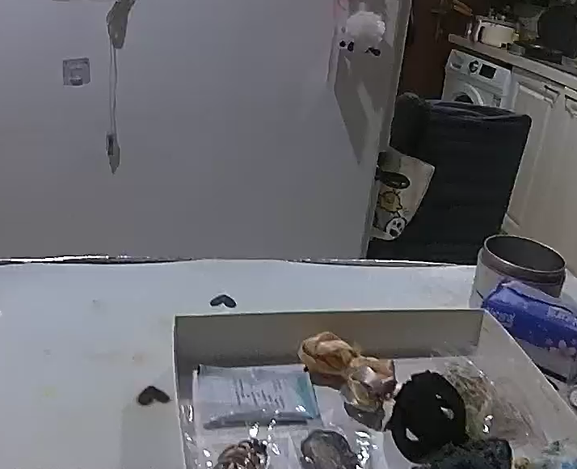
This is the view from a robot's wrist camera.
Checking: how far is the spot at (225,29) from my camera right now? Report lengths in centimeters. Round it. 120 centimeters
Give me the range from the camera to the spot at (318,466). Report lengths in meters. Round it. 0.43 meters
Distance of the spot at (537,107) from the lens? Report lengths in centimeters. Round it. 247 centimeters
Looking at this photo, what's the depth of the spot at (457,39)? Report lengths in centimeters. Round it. 315 centimeters
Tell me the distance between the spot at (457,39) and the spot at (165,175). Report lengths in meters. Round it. 2.41 meters
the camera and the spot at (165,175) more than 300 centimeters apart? No
